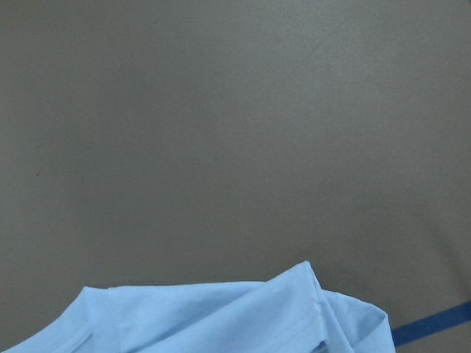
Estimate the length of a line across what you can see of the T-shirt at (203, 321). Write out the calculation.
Real span ≈ 21.6 cm
Edges: (53, 321), (387, 321)
Span in the image = 387 - 53 = 334 px
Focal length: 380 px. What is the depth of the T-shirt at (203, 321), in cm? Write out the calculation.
Distance = focal length · real span / span in the image = 380 · 21.6 / 334 = 24.6 cm
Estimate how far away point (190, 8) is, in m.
0.28
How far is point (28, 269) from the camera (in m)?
0.27
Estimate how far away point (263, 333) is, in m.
0.23
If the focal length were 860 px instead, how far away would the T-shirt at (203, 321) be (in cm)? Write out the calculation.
Distance = focal length · real span / span in the image = 860 · 21.6 / 334 = 55.6 cm
